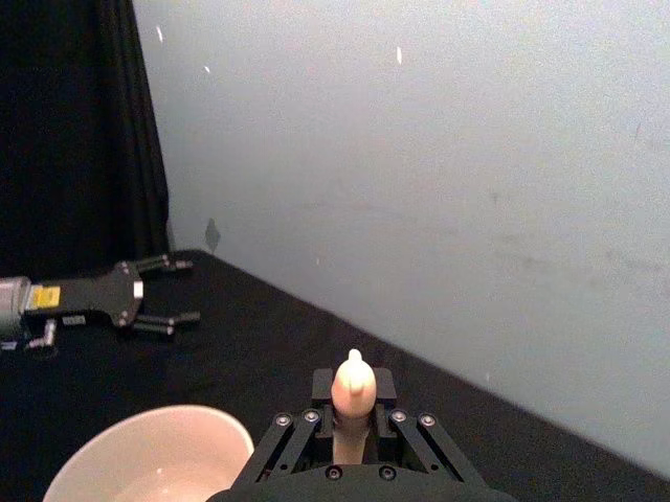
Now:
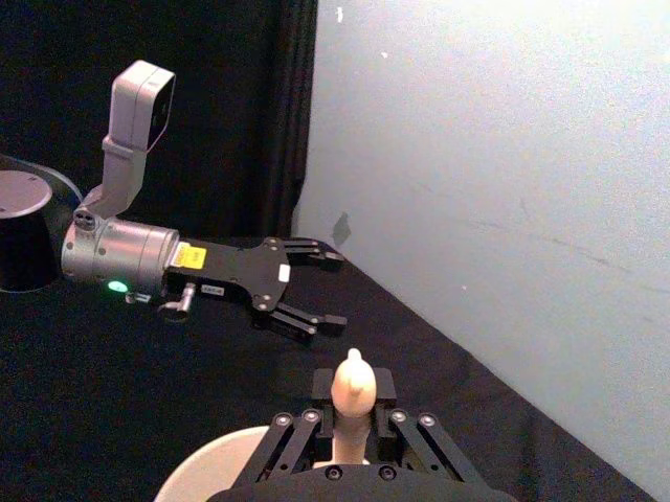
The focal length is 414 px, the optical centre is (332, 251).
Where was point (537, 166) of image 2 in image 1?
[342, 150]
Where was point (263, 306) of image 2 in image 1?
[122, 322]
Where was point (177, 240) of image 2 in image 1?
[28, 285]
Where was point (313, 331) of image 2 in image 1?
[171, 331]
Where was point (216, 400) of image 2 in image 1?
[107, 417]
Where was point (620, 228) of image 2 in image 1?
[403, 188]
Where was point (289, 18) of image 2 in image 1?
[109, 40]
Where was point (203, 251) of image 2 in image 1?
[57, 289]
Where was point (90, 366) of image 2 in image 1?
out of view
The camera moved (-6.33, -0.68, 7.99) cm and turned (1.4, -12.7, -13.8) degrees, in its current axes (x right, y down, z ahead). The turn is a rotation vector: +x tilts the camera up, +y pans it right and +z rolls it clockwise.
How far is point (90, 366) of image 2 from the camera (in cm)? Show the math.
In image 1: out of view, so can't triangulate
Estimated depth ~ 41.1 cm
